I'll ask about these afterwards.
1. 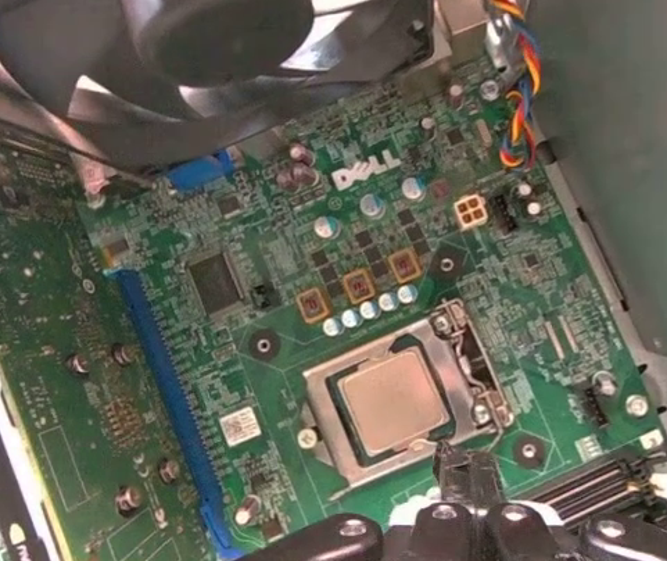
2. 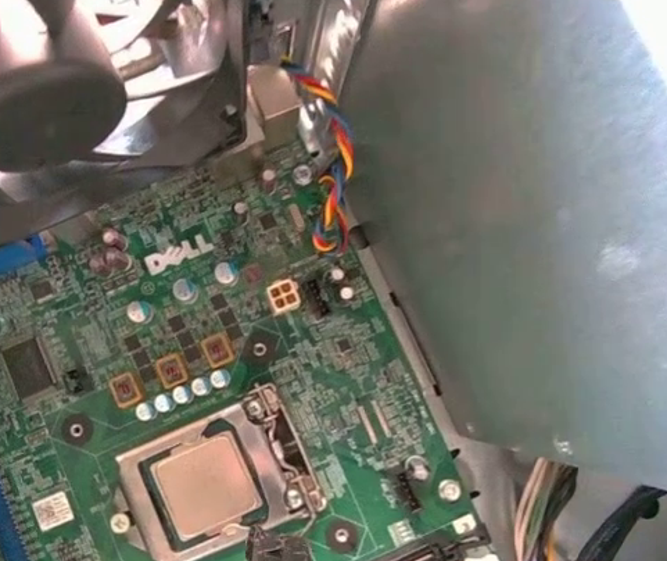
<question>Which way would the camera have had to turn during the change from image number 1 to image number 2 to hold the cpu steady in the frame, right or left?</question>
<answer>left</answer>
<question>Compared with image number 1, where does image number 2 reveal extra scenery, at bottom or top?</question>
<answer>top</answer>
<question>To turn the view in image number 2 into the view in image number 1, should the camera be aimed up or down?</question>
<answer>down</answer>
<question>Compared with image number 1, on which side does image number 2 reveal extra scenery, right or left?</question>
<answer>right</answer>
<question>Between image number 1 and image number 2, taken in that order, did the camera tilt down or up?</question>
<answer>up</answer>
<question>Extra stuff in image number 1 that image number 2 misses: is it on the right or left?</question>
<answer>left</answer>
